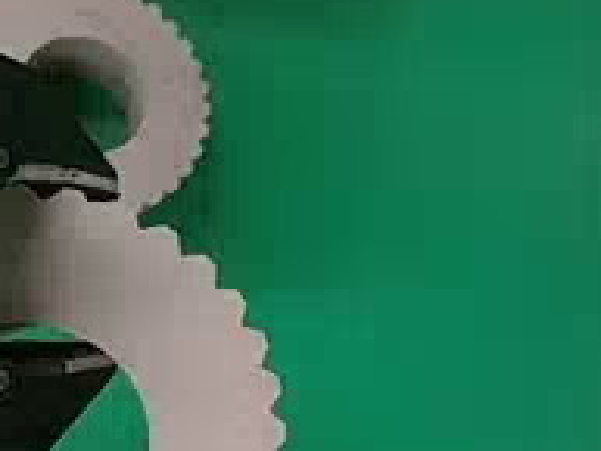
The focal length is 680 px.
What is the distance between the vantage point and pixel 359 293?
0.399 meters

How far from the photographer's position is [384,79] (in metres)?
0.421

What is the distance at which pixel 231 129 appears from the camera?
0.380 meters

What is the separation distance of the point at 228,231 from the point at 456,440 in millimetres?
196

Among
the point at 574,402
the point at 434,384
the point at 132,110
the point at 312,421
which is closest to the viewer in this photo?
the point at 132,110

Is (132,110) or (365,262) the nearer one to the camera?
(132,110)

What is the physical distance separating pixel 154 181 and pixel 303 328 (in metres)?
0.127

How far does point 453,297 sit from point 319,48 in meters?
0.174

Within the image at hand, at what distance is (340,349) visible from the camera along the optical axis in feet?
1.284

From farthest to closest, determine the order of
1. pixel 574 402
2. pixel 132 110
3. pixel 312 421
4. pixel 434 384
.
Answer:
pixel 574 402 → pixel 434 384 → pixel 312 421 → pixel 132 110

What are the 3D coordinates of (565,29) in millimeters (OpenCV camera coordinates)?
(195, -145, 483)

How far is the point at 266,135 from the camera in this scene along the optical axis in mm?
387

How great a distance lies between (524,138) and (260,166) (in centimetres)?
19.5

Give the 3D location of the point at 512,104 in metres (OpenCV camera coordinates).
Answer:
(0.147, -0.084, 0.457)

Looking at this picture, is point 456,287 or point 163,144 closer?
point 163,144

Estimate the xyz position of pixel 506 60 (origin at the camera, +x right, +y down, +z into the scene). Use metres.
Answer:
(0.142, -0.114, 0.459)

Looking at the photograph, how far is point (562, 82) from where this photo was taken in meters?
0.477

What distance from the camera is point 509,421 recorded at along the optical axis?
0.433m

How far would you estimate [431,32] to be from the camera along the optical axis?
437mm

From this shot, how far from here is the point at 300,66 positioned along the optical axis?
0.399 metres

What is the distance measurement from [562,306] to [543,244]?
47 mm

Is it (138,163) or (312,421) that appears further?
(312,421)

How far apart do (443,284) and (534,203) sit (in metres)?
0.096
